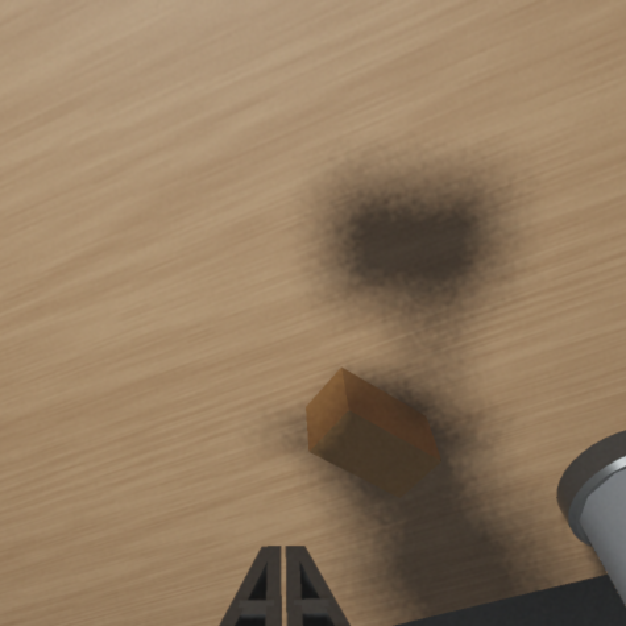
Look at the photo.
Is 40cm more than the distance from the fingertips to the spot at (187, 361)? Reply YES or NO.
YES
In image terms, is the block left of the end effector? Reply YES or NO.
NO
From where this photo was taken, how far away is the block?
~26.9cm
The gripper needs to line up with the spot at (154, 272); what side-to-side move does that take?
left by 5.8cm
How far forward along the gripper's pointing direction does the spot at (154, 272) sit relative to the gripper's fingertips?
~17.5cm
